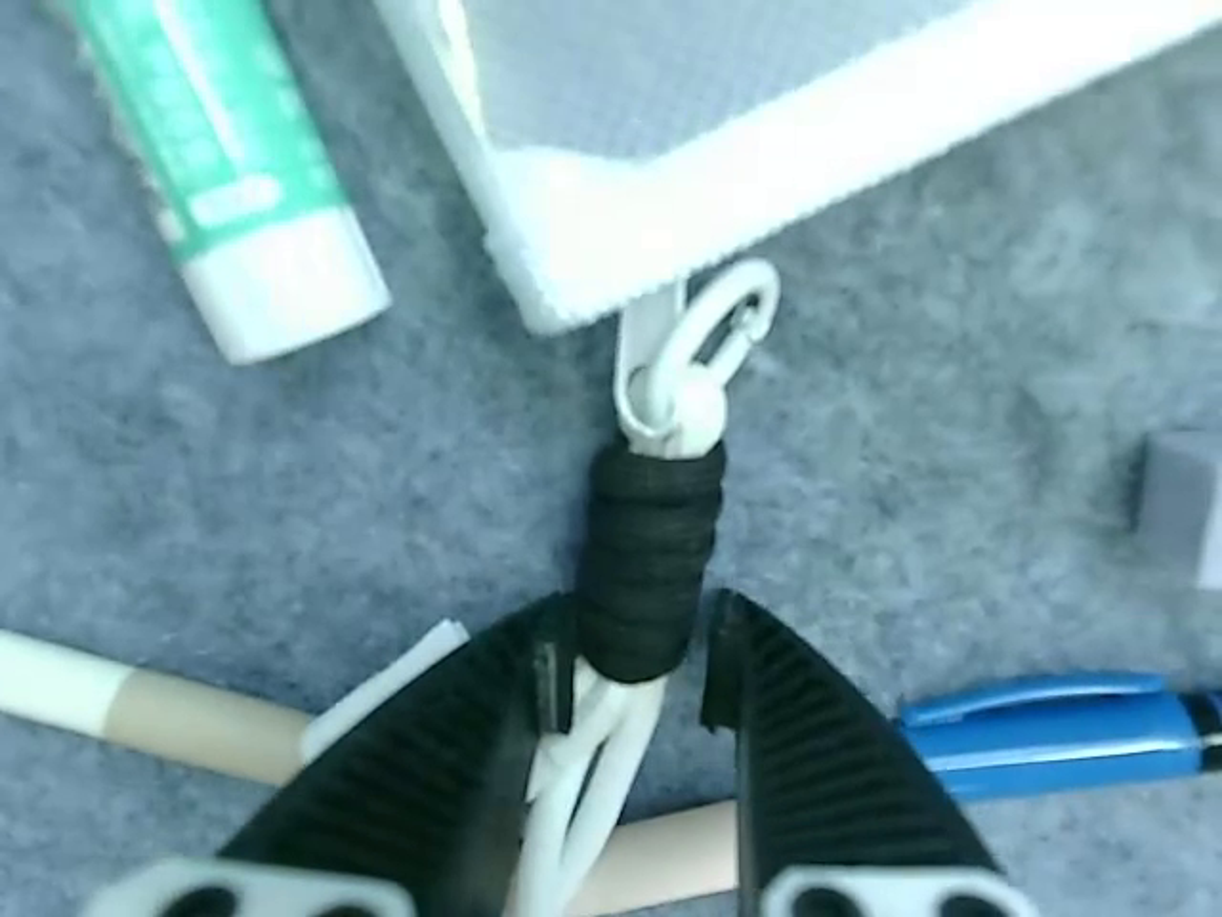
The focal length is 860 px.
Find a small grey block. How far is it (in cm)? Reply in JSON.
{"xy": [1184, 507], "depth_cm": 10.5}
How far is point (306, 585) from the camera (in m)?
0.123
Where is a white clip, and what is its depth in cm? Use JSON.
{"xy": [692, 358], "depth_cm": 11.0}
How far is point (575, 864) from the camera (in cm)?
12.4
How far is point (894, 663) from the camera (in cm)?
12.5
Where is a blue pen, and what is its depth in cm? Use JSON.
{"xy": [1051, 734], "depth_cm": 11.8}
